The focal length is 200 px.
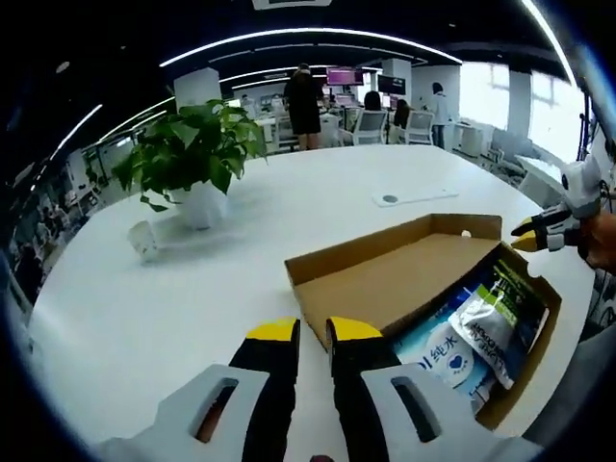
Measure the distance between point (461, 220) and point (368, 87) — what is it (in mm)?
6339

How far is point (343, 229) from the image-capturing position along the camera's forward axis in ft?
1.368

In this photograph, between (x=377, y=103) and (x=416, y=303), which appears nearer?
(x=416, y=303)

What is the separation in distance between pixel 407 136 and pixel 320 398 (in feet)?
10.994

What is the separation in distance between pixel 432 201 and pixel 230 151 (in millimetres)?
524

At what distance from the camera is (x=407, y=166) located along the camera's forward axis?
0.716 m

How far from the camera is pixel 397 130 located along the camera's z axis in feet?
9.755

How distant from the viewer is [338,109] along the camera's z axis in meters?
2.970

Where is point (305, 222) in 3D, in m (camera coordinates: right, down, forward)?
(-0.021, -0.014, 0.448)

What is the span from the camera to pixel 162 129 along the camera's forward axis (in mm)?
276

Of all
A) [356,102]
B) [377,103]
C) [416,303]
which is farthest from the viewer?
[356,102]

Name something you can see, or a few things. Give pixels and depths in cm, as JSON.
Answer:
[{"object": "white table", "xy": [192, 289], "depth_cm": 30.6}, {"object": "shoe box", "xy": [404, 279], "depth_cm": 22.7}]

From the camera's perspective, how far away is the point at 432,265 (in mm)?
237

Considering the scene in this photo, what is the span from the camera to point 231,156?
0.392 meters

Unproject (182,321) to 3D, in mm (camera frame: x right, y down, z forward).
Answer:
(-213, 148, 250)

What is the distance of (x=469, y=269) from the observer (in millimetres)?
186

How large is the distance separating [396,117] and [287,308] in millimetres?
3625

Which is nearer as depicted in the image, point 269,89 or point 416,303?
point 416,303
